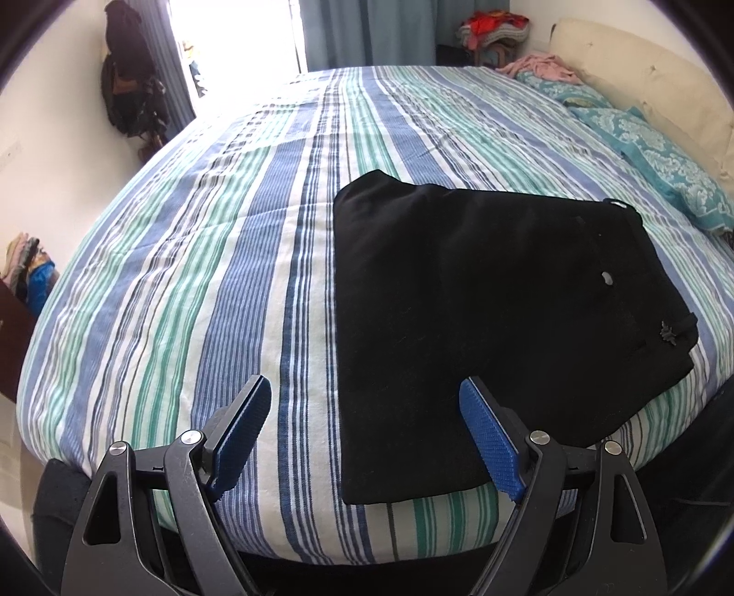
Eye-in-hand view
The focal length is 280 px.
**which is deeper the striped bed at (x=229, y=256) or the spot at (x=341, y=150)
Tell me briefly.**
The spot at (x=341, y=150) lies farther out.

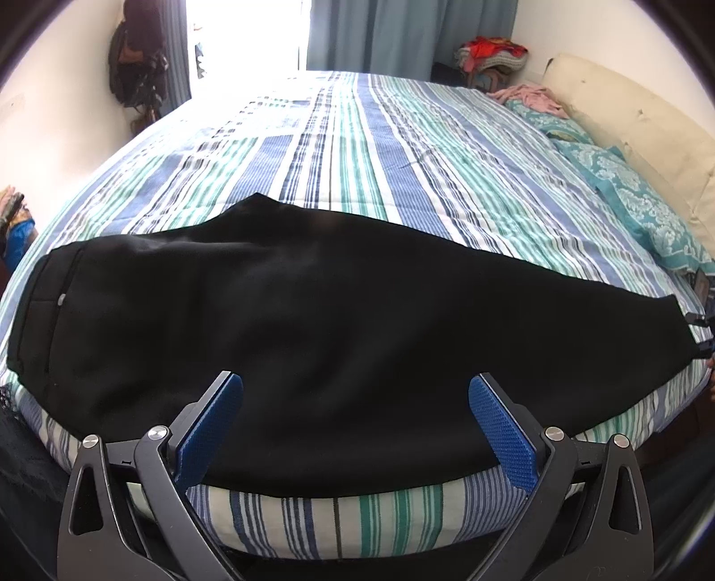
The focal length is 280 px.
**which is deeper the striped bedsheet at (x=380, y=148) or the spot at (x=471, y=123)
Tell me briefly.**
The spot at (x=471, y=123) lies farther out.

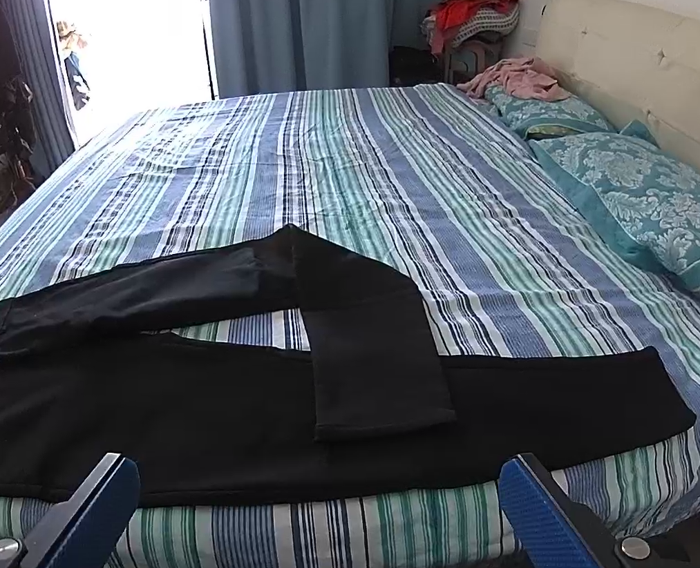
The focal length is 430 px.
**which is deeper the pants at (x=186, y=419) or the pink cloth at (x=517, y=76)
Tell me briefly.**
The pink cloth lies farther out.

